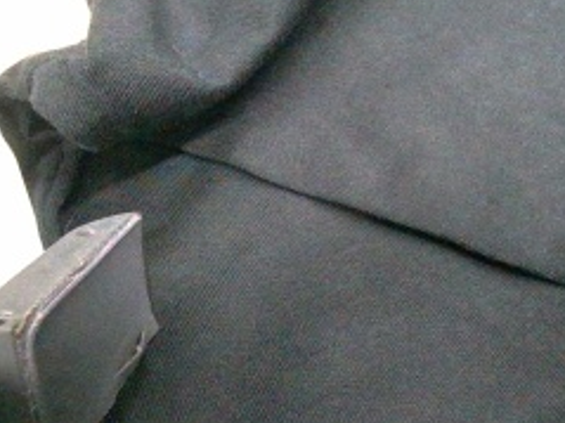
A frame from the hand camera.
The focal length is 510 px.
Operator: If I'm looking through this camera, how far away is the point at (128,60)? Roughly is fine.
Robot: 12 cm
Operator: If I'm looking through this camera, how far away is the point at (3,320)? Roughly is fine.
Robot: 7 cm
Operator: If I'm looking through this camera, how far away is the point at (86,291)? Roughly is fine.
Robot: 8 cm
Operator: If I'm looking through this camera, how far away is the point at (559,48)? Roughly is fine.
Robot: 15 cm
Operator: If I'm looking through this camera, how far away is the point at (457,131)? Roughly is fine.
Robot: 14 cm
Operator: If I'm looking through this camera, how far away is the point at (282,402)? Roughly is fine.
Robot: 10 cm
